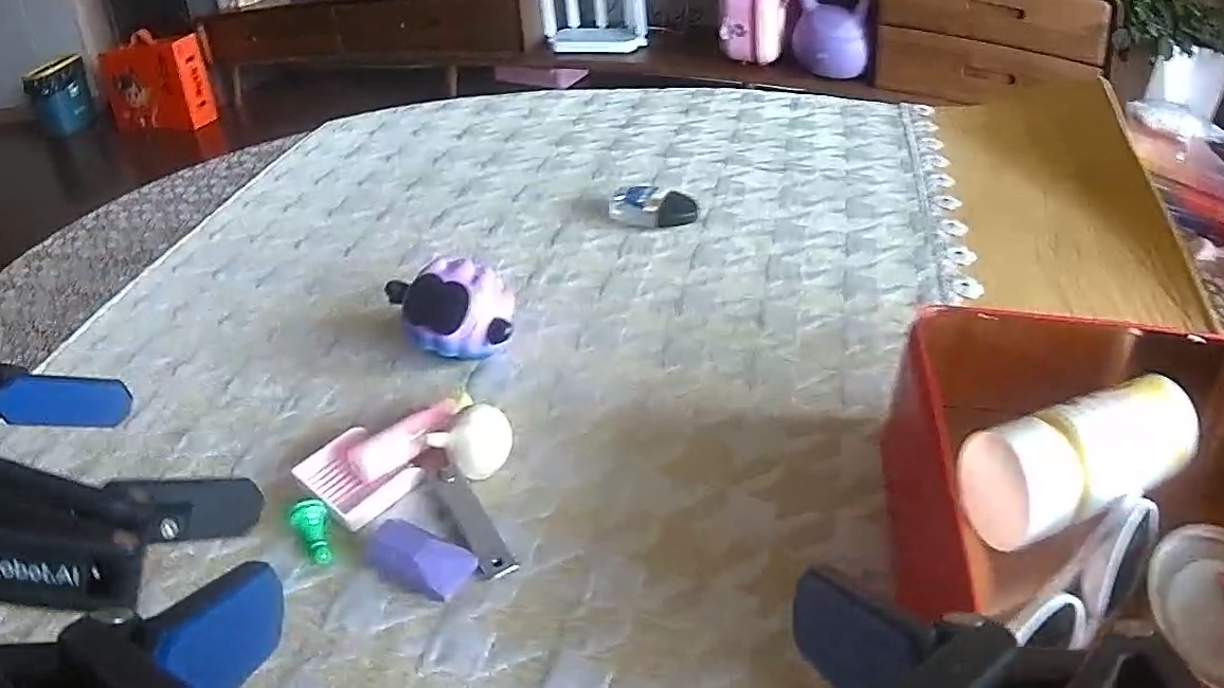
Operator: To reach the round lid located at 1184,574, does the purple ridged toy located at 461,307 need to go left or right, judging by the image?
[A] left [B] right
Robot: B
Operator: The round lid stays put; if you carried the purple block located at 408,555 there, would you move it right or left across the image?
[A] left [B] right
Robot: B
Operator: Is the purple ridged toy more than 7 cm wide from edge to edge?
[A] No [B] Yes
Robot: A
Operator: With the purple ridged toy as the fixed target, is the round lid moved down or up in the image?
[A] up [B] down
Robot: A
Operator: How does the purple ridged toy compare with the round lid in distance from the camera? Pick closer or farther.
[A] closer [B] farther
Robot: B
